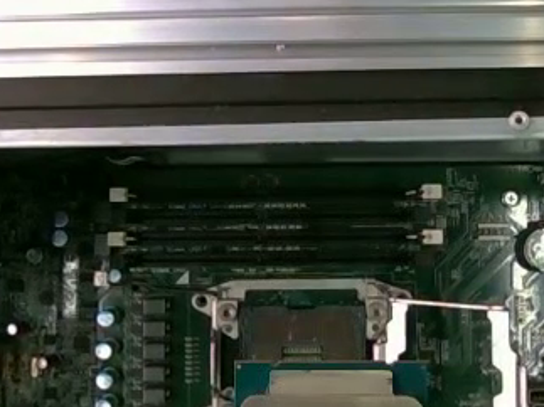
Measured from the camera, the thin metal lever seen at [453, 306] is 31 centimeters away.
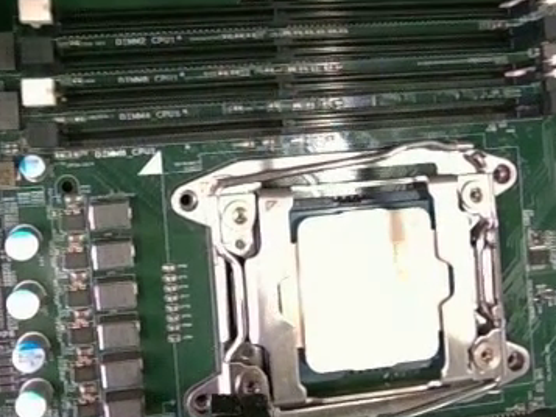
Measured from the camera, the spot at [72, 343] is 16 centimeters away.
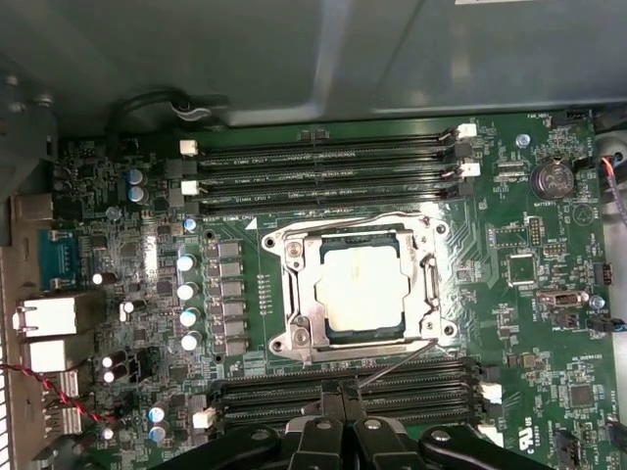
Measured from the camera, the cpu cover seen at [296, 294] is 21 centimeters away.
